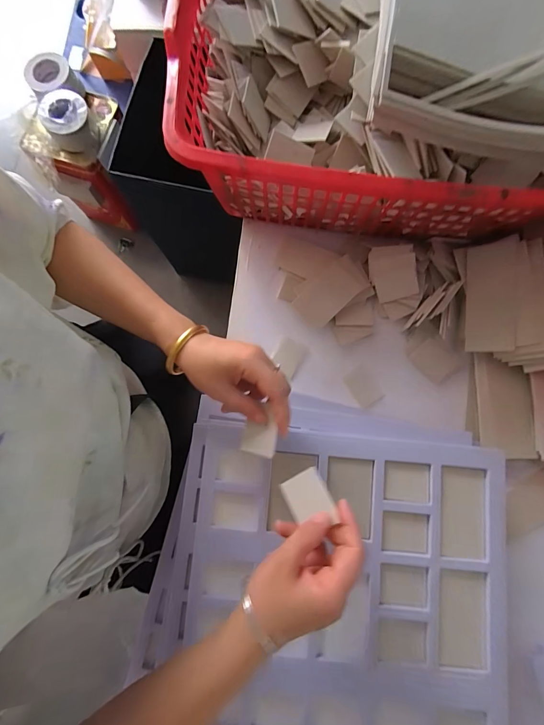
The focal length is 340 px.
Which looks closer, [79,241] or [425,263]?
[79,241]

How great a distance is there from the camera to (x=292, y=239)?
0.497 meters

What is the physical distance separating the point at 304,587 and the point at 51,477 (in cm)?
20.6

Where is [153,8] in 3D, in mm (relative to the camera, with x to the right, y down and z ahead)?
(-356, -1066, 1020)

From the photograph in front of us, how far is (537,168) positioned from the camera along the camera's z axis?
0.364m

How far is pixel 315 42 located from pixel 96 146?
85.4cm

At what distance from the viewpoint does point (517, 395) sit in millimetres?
434

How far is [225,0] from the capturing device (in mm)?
397

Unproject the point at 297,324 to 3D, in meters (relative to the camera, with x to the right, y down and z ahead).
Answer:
(0.036, -0.054, 0.478)

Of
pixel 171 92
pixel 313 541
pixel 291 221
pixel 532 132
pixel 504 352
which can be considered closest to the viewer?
pixel 313 541

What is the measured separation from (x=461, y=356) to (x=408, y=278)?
0.421ft

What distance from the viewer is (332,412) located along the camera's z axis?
1.436 ft

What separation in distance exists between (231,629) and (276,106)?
55.9 cm

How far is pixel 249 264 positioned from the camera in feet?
1.626

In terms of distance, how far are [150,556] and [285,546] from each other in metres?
0.251

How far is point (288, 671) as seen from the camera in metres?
0.361

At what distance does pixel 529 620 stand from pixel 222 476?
427 millimetres

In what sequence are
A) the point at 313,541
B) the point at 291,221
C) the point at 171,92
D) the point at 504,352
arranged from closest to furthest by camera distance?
the point at 313,541 → the point at 171,92 → the point at 504,352 → the point at 291,221

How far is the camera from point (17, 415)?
8.53 inches

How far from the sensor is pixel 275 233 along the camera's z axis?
0.499 m

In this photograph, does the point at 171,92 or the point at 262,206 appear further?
the point at 262,206

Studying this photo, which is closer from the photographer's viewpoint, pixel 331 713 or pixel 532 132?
pixel 532 132

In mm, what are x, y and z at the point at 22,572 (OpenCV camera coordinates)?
(-156, 131, 211)
